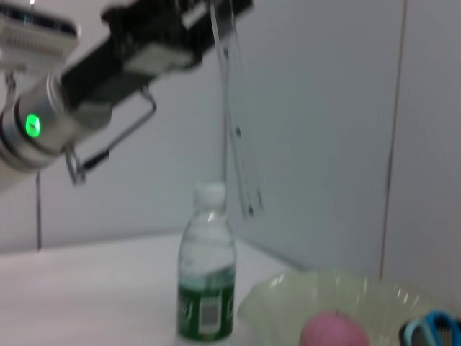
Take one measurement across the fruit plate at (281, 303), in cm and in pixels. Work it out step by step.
True size ~ 22.1 cm
Opposite edges: (239, 308), (442, 308)
Size in the image = 442 - 239 = 203 px
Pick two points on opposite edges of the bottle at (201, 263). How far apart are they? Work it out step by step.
True size ~ 5.6 cm
Opposite edges: (178, 263), (234, 264)
Size in the image = sqrt((234 - 178)**2 + (264 - 263)**2) = 56 px
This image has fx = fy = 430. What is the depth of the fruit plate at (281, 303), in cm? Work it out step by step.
Depth = focal length * true size / size in the image = 430 * 22.1 / 203 = 46.8 cm
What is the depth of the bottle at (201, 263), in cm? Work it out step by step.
Depth = focal length * true size / size in the image = 430 * 5.6 / 56 = 43.0 cm
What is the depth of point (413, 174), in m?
0.540
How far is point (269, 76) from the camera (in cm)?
76.9
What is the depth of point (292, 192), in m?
0.733
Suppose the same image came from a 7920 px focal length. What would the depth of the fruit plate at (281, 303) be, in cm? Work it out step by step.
Depth = focal length * true size / size in the image = 7920 * 22.1 / 203 = 862.2 cm
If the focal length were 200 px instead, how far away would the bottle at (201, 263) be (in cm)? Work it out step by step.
Depth = focal length * true size / size in the image = 200 * 5.6 / 56 = 20.0 cm
